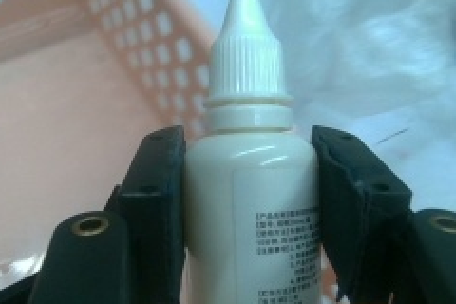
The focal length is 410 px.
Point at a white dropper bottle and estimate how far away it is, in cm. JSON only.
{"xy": [255, 217], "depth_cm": 7.6}
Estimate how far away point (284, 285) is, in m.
0.080
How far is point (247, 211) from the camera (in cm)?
7.6
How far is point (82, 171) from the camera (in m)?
0.204
